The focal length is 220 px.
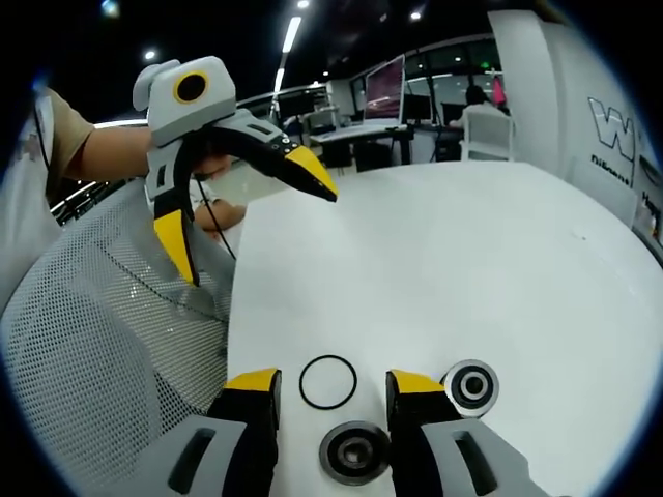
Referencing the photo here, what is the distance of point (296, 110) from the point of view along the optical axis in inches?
111.02

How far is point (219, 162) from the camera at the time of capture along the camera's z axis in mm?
177

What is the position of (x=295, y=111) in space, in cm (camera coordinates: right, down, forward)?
(-60.9, -240.4, 282.8)

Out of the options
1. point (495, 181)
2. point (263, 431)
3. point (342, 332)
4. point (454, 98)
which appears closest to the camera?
point (263, 431)

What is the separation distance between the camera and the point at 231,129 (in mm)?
136

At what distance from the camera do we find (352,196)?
40.9 cm

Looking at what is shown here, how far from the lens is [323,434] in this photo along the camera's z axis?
110mm

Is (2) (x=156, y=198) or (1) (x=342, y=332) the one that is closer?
(2) (x=156, y=198)

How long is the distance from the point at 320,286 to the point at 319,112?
4.146 metres

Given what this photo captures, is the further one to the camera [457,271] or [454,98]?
[454,98]

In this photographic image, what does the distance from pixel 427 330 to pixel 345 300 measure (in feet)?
0.263

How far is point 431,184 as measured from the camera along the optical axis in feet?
1.368

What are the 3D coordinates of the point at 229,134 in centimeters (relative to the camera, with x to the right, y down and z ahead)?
(-8.4, -10.3, 13.8)

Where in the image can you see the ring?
[328, 382]

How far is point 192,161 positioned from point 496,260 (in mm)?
342

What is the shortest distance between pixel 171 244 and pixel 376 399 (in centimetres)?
16.3

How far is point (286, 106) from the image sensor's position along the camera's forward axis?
9.036 ft

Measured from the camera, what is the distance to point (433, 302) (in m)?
0.182
